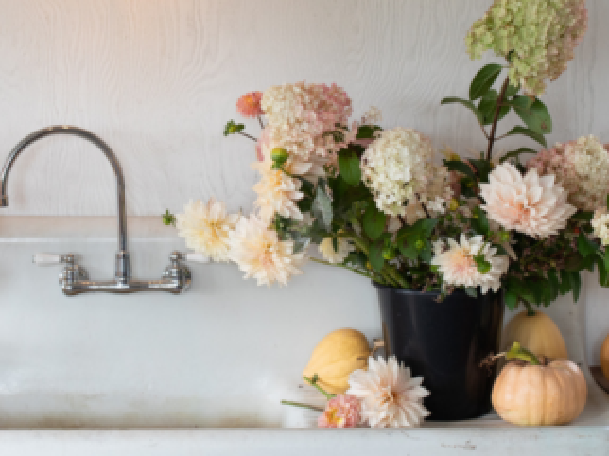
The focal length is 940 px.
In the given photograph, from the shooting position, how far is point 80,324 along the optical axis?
6.63 ft

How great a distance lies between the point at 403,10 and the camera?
203cm

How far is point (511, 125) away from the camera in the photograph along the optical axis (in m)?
2.08

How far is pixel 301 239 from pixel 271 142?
0.20 metres

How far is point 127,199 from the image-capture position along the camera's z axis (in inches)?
81.6

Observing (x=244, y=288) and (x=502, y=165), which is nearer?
(x=502, y=165)

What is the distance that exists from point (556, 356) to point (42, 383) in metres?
1.07

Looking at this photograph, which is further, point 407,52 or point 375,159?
point 407,52

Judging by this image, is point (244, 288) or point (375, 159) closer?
point (375, 159)

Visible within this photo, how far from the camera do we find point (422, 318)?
1747 millimetres

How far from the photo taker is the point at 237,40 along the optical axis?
6.65 ft

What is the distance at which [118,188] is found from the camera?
198cm

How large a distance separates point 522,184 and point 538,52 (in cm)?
24

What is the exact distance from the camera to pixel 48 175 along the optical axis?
2.06 meters

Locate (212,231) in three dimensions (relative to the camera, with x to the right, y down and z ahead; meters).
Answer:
(-0.17, 0.01, 1.73)

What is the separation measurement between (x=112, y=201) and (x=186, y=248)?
208mm

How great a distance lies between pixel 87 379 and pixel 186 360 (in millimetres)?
212

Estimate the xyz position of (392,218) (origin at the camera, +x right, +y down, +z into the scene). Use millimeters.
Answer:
(163, -18, 1747)

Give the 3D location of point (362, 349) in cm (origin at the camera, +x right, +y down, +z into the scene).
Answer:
(12, 24, 192)

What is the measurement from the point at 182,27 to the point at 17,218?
55 centimetres

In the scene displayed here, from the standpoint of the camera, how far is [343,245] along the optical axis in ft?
5.83
